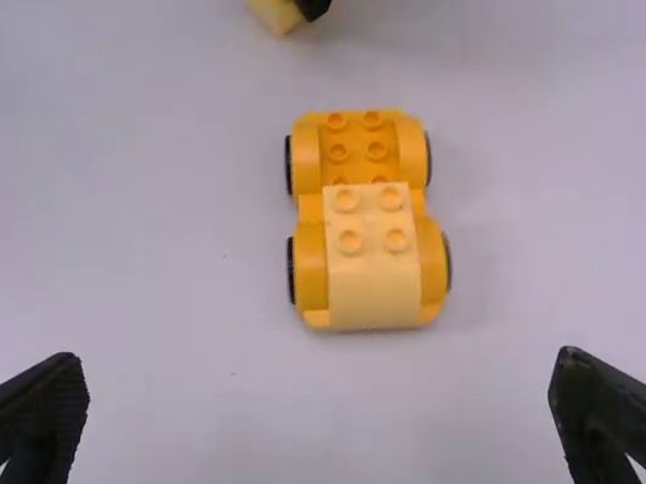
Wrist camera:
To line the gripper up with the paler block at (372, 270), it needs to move 1.9 centimetres to the right.
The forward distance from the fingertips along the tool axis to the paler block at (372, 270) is 6.7 centimetres.
